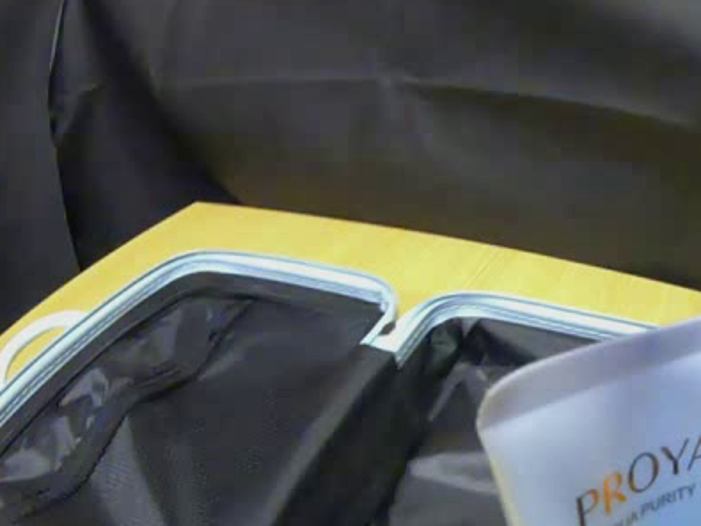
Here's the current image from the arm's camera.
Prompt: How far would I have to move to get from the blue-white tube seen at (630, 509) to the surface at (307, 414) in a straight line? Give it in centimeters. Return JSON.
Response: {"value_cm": 26.1}

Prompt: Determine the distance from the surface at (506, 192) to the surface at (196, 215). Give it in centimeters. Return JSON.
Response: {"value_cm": 41.9}

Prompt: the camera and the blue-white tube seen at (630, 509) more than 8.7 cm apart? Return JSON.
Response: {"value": false}

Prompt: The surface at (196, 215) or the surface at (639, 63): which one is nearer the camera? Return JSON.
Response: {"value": "surface at (639, 63)"}

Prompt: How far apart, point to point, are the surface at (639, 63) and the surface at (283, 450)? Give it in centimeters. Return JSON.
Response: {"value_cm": 41.5}

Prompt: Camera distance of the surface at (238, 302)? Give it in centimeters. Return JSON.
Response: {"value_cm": 45.5}

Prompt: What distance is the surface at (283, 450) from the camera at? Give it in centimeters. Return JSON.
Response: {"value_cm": 26.7}

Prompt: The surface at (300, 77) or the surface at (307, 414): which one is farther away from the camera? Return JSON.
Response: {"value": "surface at (300, 77)"}

